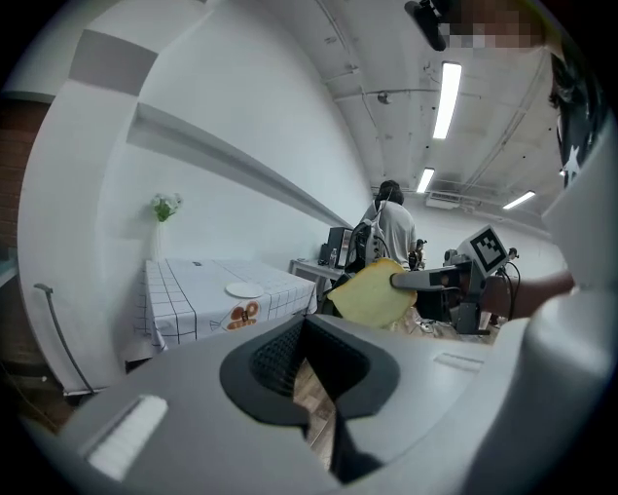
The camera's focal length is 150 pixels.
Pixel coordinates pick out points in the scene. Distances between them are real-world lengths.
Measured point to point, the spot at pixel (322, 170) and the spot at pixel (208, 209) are one hundred twenty centimetres apart.
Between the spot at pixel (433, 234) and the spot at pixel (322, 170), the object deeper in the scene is the spot at pixel (433, 234).
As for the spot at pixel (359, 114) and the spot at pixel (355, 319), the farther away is the spot at pixel (359, 114).
